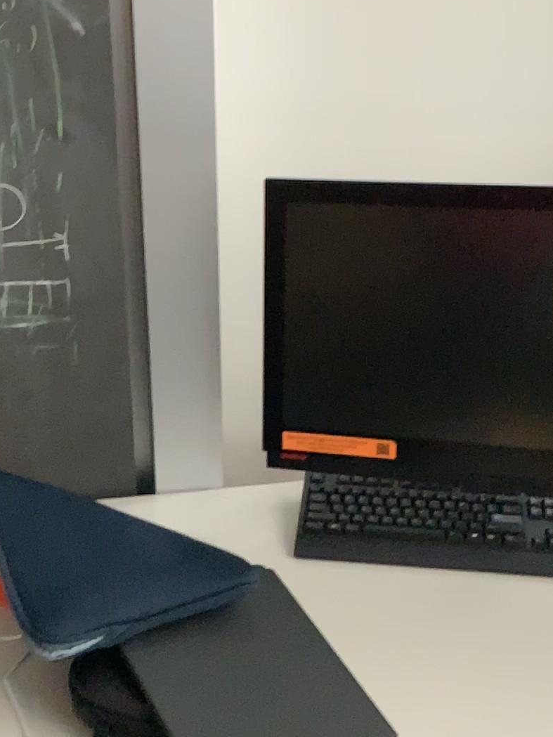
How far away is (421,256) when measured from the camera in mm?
1389

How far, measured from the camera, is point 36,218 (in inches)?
56.4

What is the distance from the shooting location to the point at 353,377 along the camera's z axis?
146cm

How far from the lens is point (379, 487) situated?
1525 millimetres

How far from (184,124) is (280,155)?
32 cm

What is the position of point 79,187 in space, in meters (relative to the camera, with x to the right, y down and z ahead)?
(-0.25, -0.23, 1.43)

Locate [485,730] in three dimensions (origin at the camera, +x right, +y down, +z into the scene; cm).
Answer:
(21, 37, 118)

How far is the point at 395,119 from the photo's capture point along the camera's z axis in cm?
173

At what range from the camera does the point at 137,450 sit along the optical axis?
5.26 ft

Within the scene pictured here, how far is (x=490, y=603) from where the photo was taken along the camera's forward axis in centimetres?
138

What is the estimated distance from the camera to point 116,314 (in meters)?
1.51

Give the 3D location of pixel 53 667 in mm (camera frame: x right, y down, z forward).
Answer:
(-247, 329, 1238)

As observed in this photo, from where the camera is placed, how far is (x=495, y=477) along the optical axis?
147cm

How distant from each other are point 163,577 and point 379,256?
0.48 metres
